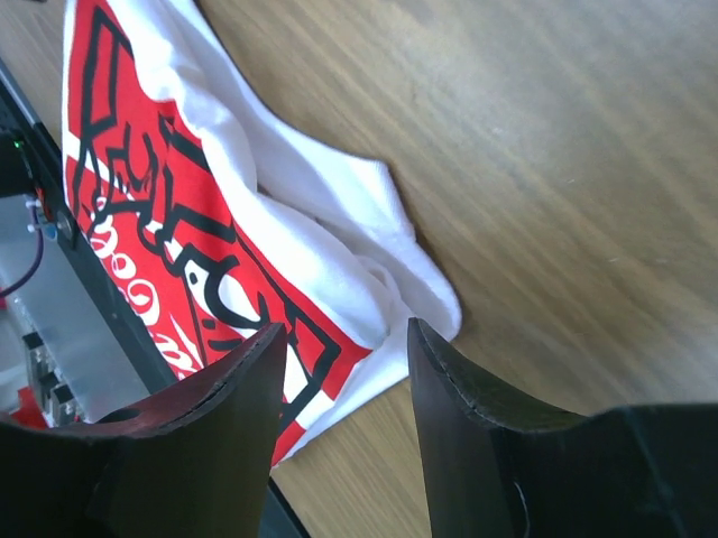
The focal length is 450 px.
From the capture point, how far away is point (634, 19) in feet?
0.35

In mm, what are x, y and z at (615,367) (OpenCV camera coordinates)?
(81, 30, 140)

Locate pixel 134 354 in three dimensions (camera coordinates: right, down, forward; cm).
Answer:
(-23.9, 8.7, 46.3)

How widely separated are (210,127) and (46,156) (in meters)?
0.36

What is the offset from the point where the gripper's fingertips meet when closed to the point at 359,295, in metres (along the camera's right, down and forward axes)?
(0.005, -0.011, 0.006)

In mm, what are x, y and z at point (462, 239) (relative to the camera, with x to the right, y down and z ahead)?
(37, -12, 161)

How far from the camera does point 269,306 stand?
213 millimetres

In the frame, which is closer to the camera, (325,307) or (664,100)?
(664,100)

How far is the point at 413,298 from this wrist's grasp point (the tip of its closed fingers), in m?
0.04

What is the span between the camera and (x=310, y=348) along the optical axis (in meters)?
0.20

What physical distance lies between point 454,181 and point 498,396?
91 mm

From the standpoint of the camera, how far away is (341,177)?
183mm

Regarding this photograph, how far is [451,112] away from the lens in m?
0.15

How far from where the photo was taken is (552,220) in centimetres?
13.7

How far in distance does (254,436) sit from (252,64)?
6.53 inches

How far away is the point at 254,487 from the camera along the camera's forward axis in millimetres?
104

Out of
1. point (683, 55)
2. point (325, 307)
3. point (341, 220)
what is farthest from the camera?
point (341, 220)

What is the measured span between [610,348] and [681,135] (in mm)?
65

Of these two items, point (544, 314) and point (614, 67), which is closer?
point (614, 67)

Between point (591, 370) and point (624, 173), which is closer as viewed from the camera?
point (624, 173)

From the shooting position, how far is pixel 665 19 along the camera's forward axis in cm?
10.3

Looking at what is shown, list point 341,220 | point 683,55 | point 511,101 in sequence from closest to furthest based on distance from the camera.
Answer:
point 683,55
point 511,101
point 341,220

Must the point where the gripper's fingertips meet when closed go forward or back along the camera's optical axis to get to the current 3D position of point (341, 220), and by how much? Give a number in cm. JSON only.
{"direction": "forward", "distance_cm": 3.6}

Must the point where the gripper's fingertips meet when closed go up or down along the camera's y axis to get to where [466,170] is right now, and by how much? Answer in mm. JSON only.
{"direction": "up", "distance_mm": 54}

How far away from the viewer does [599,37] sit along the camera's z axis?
0.11 m
